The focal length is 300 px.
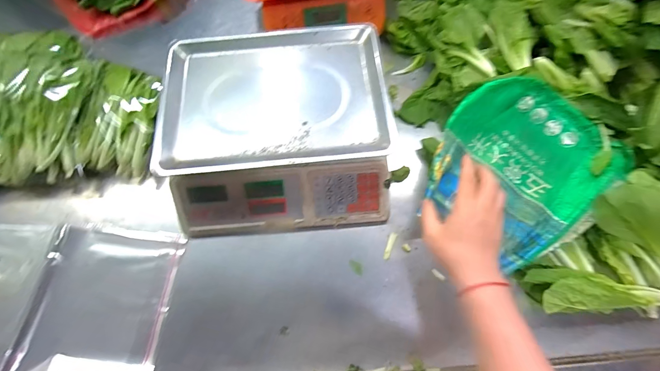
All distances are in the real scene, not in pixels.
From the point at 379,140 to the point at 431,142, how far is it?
0.471 feet

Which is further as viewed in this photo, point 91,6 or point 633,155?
point 91,6

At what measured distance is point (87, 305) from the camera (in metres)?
0.447

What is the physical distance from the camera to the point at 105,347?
42.9cm

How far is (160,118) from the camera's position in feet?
1.441

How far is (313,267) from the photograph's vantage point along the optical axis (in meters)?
0.465

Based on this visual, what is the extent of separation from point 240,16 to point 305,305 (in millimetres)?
657

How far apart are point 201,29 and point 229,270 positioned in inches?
20.56

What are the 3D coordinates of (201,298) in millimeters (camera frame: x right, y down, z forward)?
(-191, 169, 455)

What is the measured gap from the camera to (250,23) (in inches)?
27.48

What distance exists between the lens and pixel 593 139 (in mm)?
452

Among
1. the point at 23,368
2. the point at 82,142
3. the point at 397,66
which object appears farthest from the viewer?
the point at 397,66

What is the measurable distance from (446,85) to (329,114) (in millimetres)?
231

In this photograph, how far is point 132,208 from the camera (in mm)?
610

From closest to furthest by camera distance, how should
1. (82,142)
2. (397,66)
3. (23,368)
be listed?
(23,368)
(82,142)
(397,66)

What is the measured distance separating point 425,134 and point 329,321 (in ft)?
1.191

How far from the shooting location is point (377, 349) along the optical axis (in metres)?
0.429

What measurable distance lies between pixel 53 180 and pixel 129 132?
146 mm

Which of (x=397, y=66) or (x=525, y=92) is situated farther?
(x=397, y=66)

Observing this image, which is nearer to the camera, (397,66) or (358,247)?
(358,247)

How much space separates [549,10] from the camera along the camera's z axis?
0.480 m

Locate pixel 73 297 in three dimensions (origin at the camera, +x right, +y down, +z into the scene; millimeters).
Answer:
(-380, 166, 453)

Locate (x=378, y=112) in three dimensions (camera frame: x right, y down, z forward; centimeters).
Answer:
(7.2, -10.7, 44.1)
